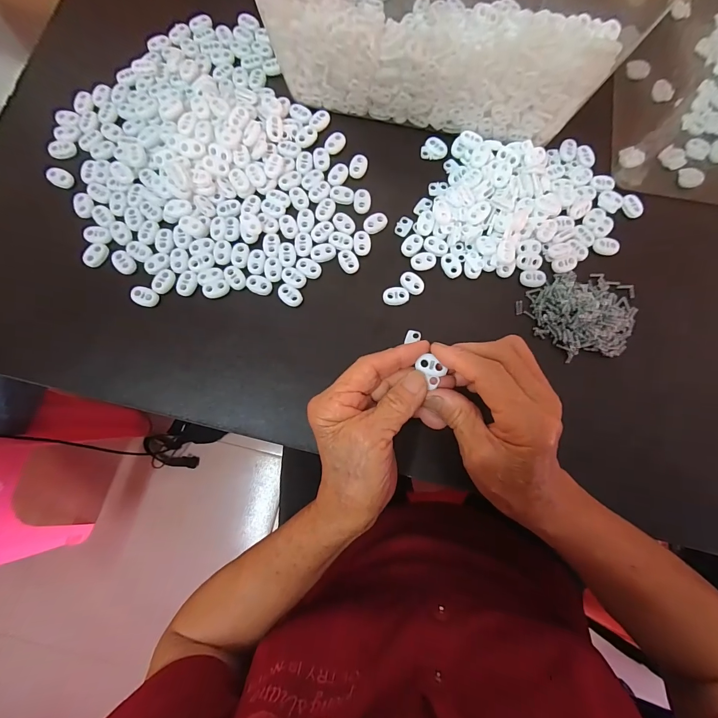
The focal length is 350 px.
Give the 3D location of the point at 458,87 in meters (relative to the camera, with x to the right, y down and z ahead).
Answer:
(0.081, -0.221, 0.296)

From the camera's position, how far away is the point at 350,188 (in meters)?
0.332

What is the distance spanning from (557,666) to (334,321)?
0.279 m

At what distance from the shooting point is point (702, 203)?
33.0 centimetres

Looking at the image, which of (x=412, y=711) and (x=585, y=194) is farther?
(x=585, y=194)

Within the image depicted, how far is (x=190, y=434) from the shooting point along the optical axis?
1.017 metres

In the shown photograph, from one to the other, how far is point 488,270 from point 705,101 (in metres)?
0.296

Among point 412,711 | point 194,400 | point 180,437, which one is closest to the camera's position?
point 412,711

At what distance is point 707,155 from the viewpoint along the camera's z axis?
34.3 cm

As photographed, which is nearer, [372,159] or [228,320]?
[228,320]

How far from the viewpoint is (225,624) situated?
261 millimetres

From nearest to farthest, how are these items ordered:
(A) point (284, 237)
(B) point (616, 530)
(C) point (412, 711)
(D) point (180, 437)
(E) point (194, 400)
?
(C) point (412, 711) → (B) point (616, 530) → (E) point (194, 400) → (A) point (284, 237) → (D) point (180, 437)

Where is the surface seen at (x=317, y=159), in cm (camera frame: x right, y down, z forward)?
(-3.8, -18.6, 33.9)

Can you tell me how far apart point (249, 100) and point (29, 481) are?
3.555ft

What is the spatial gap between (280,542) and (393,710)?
116 millimetres

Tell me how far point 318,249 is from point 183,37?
0.262 metres

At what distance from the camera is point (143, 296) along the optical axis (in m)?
0.307

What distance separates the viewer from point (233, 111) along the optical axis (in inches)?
13.05

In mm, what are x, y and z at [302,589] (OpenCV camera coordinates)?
(-42, 175, 259)

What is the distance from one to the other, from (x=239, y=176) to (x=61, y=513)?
1.170 m

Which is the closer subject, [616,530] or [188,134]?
[616,530]

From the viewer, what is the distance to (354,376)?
230mm

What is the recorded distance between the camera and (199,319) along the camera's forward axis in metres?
0.309
